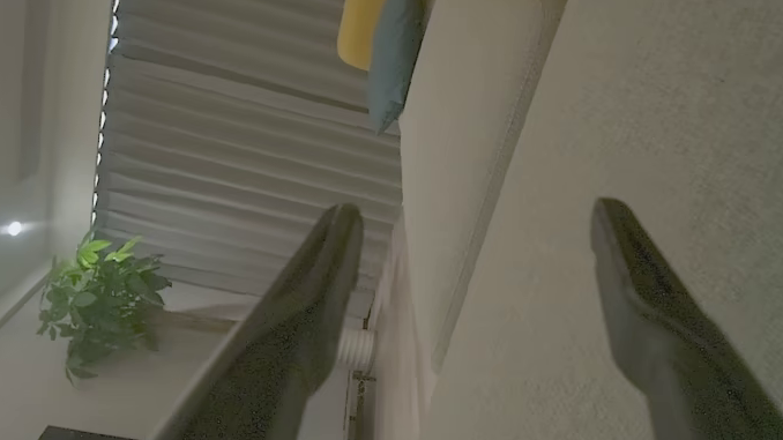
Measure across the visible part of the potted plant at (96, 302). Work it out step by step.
Real size ≈ 71.0 cm
Edge pixels: (40, 327), (159, 275)
Size in pixels = sqrt((159 - 40)^2 + (327 - 275)^2) = 130 px
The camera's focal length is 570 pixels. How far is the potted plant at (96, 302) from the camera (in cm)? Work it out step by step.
Distance = focal length * real size / size in pixels = 570 * 71.0 / 130 = 311.3 cm
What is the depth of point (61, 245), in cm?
398.0
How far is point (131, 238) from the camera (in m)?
4.04
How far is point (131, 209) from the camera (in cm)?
397.2
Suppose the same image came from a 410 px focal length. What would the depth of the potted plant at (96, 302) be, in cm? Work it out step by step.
Distance = focal length * real size / size in pixels = 410 * 71.0 / 130 = 223.9 cm
